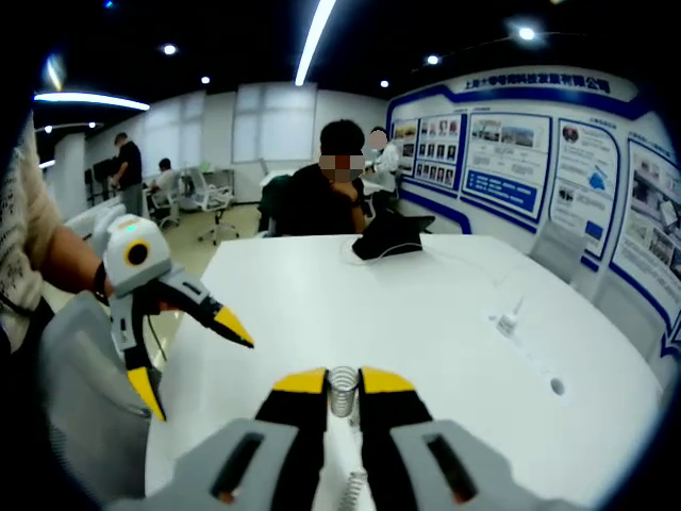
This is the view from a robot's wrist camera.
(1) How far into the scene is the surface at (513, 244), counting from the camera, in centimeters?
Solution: 183.2
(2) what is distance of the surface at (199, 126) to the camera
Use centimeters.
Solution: 312.4
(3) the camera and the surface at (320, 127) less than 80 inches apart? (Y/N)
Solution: N
